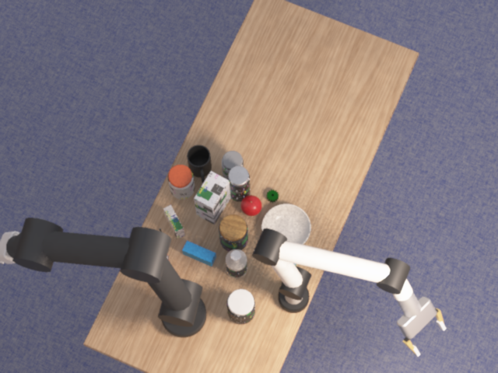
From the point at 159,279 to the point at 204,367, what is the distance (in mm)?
617

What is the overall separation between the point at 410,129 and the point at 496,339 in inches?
33.62

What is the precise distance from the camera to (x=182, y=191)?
3.571 m

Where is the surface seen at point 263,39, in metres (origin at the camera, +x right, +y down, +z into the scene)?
(0.046, -0.470, 3.822)

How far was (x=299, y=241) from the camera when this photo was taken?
3583mm

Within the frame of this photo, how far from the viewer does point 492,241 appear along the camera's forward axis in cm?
440.5

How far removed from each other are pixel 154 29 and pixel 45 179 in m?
0.738

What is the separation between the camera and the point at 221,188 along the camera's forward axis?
11.437ft

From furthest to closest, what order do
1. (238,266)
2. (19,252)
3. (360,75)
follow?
1. (360,75)
2. (238,266)
3. (19,252)

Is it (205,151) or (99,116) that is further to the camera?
(99,116)

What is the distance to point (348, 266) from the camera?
315.7cm

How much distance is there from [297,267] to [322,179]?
41.1cm

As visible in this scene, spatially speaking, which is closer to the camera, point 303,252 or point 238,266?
point 303,252

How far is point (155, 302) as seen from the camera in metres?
3.541

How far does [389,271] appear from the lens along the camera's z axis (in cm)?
318.1

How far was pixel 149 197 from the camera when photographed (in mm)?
4473

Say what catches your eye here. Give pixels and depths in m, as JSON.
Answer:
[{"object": "bottle", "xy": [236, 263], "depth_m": 3.453}, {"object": "mug", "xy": [199, 161], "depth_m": 3.682}]

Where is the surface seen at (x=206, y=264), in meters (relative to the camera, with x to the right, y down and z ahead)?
(-0.127, 0.233, 3.575)
